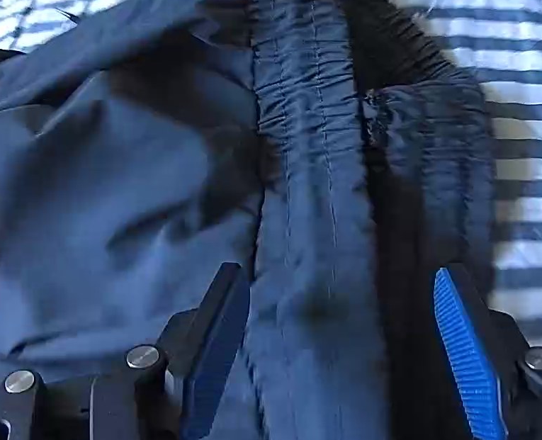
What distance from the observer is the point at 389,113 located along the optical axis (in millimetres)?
159

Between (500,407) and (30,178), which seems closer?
(500,407)

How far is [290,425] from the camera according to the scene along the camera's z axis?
0.132 metres

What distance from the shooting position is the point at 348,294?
13.6cm

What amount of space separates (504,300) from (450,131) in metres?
0.070

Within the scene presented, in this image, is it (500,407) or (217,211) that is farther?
(217,211)

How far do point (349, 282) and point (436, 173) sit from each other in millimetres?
56

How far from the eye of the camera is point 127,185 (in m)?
0.166

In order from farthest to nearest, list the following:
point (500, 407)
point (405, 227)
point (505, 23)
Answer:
1. point (505, 23)
2. point (405, 227)
3. point (500, 407)

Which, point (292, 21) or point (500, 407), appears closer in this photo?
point (500, 407)

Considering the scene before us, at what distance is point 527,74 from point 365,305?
0.139 m

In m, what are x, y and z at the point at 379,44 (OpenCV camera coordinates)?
(0.047, -0.077, 0.180)

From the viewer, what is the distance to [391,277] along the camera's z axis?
0.498 ft

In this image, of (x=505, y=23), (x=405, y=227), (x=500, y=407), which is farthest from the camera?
(x=505, y=23)

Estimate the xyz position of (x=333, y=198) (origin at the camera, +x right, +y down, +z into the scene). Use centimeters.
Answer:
(2.1, -0.7, 15.0)

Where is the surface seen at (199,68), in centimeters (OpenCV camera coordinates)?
(-3.2, -6.3, 17.9)

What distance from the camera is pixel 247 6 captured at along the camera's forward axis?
177 millimetres

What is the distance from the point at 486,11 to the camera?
19.3cm

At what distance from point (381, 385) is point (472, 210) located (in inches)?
2.98

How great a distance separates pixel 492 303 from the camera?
5.97 inches

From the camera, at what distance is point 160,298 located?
160 mm

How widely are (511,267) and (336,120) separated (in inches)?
3.53
